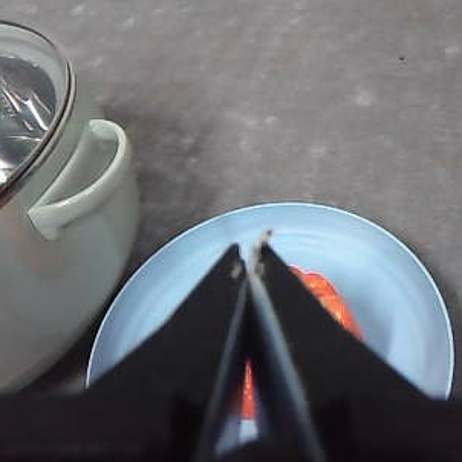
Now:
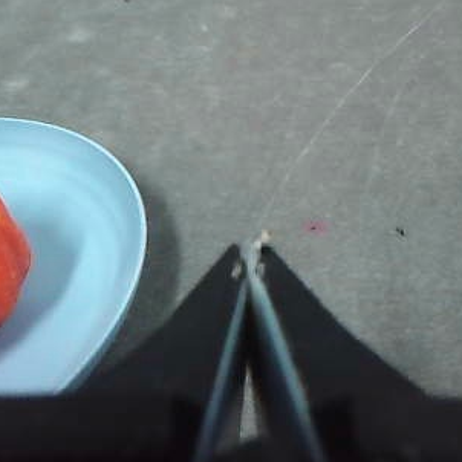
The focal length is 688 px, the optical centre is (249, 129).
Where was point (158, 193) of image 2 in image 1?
[449, 282]
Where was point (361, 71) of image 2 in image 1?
out of view
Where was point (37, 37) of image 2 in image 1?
[329, 98]
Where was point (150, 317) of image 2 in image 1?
[453, 401]
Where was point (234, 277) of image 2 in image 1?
on the gripper
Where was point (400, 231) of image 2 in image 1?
out of view
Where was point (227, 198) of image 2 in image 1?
out of view
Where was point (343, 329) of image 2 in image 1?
on the gripper
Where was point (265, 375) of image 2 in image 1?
on the gripper
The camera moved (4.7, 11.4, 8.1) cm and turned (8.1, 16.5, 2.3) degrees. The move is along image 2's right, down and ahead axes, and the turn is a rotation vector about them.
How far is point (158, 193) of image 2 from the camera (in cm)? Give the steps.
Match in image 1: (449, 282)
Lens distortion: small
Without the rotation = (449, 282) rotated by (-8.1, -16.5, -2.3) degrees = (257, 375)
Shift in y = 375 - 193 = 182 px
Pixels from centre = 375 - 129 = 246 px
Depth = (focal length * move down - pixels from centre * move ahead) / shift = (688 * 11.4 - 246 * 8.1) / 182 = (7843.2 - 1992.6) / 182 = 5850.6 / 182 = 32.1 cm
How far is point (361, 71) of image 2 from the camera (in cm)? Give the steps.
Match in image 1: out of view, so can't triangulate
Depth by eye ≈ 39.6 cm
